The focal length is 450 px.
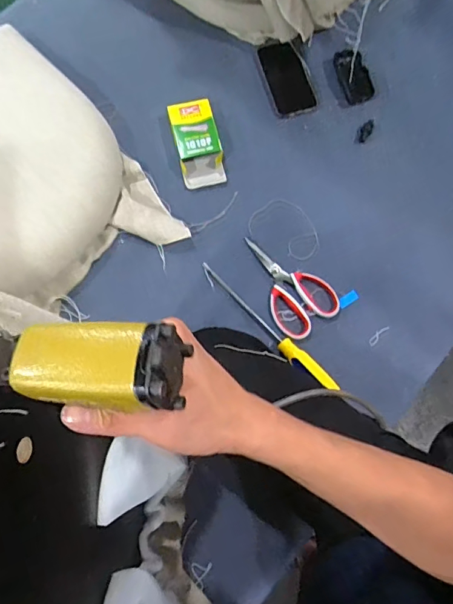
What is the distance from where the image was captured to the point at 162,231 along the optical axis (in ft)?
2.47

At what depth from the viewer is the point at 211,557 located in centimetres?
63.8

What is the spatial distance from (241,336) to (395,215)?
1.148 feet

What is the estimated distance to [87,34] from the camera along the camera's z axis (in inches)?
34.37

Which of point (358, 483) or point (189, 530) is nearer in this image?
point (358, 483)

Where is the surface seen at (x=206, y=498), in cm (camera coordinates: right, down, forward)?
(-3.0, 28.8, 66.1)

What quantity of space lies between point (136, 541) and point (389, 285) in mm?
539

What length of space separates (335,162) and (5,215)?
0.56m

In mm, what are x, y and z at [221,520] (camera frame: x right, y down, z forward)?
(-7, 316, 654)

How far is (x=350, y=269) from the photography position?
750 millimetres

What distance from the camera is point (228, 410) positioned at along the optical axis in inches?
11.70

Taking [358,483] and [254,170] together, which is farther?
[254,170]

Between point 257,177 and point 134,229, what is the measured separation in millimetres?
237

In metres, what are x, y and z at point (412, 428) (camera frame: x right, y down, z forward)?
(0.574, 0.391, 1.397)

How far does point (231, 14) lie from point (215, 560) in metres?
0.96

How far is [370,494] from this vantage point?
1.054ft

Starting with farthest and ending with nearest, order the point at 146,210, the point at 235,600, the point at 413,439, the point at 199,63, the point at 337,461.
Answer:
the point at 413,439 > the point at 199,63 > the point at 146,210 > the point at 235,600 > the point at 337,461

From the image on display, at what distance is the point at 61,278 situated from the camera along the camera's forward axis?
749 mm

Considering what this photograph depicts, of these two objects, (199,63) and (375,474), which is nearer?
(375,474)

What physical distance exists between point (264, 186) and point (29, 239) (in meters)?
0.40

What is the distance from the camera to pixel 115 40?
86.9 centimetres

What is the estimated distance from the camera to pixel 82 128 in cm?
75.8

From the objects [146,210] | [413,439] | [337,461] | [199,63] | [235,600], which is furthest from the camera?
[413,439]
